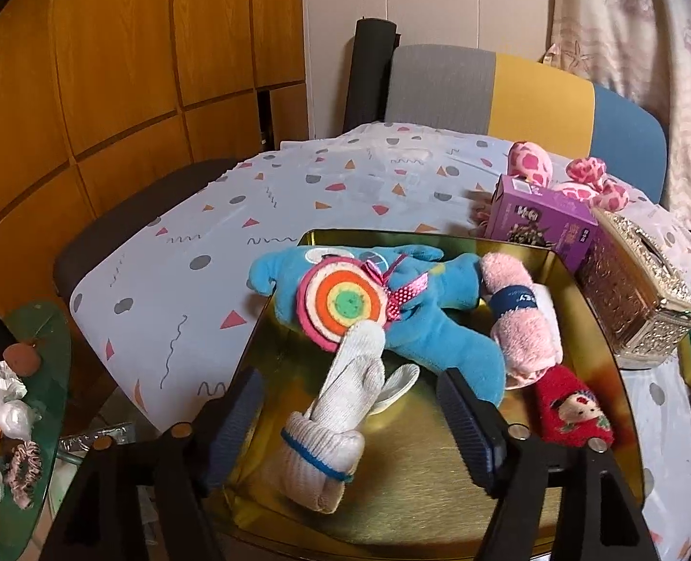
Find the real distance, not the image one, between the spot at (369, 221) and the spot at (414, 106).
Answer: about 77 cm
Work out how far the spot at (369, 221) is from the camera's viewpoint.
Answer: about 41 cm
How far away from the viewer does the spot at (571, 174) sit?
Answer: about 34 cm
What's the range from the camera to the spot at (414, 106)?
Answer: about 91 cm
